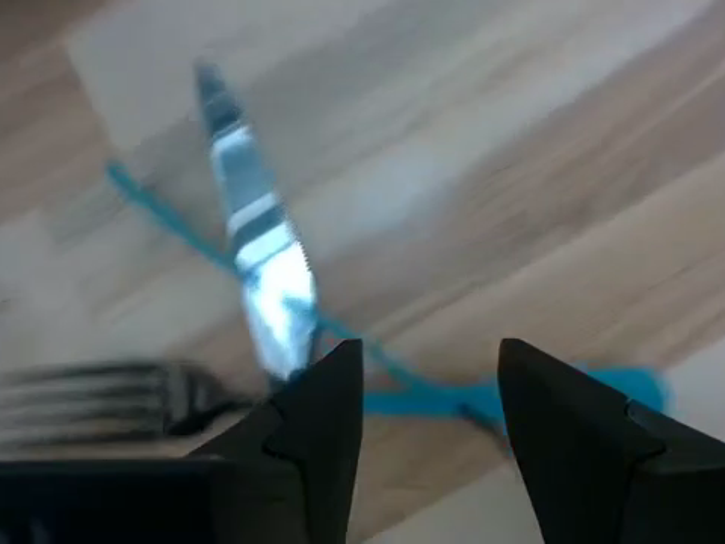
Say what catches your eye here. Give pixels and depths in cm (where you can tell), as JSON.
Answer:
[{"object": "fork", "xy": [82, 401], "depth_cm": 14.4}, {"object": "teal handle", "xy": [633, 386]}, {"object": "knife", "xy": [259, 241], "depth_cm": 14.3}]

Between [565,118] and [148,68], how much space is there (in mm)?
126

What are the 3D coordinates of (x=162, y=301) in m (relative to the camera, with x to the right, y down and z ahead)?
(-0.058, 0.009, 0.145)

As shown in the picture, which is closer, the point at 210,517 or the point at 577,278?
the point at 210,517

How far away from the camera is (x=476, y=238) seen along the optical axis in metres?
0.138

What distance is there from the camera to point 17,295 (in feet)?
0.492

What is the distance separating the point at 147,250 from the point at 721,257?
0.537 ft

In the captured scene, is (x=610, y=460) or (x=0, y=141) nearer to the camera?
(x=610, y=460)

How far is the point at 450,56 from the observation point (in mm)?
144

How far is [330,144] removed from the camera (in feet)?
0.475

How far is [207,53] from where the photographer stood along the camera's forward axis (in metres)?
0.152

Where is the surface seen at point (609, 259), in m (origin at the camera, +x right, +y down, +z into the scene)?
(0.069, -0.004, 0.133)

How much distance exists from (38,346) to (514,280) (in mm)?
140

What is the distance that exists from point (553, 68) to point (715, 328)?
86 millimetres

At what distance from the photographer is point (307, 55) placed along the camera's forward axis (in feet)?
0.487

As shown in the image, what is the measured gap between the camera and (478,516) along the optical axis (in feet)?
0.426

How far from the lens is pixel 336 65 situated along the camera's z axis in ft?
0.482

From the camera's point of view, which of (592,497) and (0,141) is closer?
(592,497)
